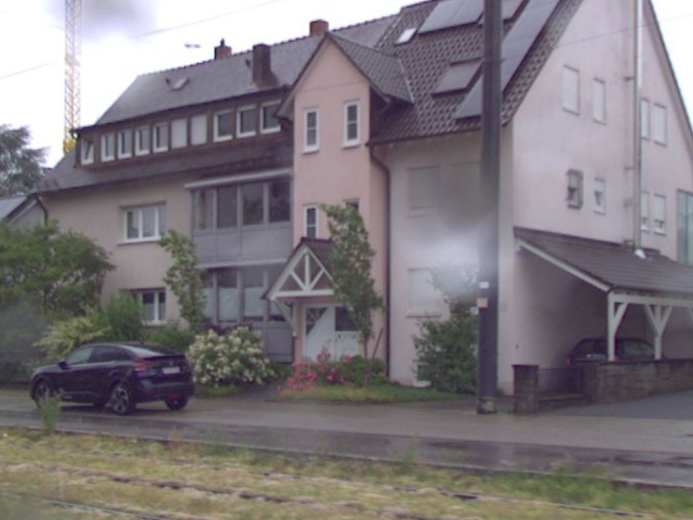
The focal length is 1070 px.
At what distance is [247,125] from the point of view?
119ft

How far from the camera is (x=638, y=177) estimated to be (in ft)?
107

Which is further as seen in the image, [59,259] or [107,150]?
[107,150]

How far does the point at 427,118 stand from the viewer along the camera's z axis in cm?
2915

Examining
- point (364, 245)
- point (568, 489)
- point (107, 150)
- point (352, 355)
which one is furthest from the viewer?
point (107, 150)

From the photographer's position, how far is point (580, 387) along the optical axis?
23689 mm

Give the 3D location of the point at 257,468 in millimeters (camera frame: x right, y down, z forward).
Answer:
(-1124, 2526, 13175)

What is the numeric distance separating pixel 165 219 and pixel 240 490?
2541 centimetres

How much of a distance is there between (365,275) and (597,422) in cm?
760

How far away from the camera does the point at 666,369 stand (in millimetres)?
26890

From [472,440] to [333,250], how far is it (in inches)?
519

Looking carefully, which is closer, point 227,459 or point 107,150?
point 227,459

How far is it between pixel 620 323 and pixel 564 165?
5499 mm

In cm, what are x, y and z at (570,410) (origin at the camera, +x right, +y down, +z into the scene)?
(479, 314, 2289)

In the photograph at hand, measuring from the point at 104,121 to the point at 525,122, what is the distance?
20222 millimetres

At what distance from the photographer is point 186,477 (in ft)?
39.8

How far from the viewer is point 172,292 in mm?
35056

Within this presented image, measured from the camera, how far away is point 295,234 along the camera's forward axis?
30.9 metres

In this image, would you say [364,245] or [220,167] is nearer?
[364,245]

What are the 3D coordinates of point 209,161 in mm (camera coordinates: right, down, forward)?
(-4399, -3058, 34115)

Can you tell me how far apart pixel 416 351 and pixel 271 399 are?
4477mm

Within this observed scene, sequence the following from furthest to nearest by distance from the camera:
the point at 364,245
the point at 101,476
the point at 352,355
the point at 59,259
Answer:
the point at 59,259 > the point at 352,355 > the point at 364,245 > the point at 101,476

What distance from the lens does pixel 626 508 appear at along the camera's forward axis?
32.9ft
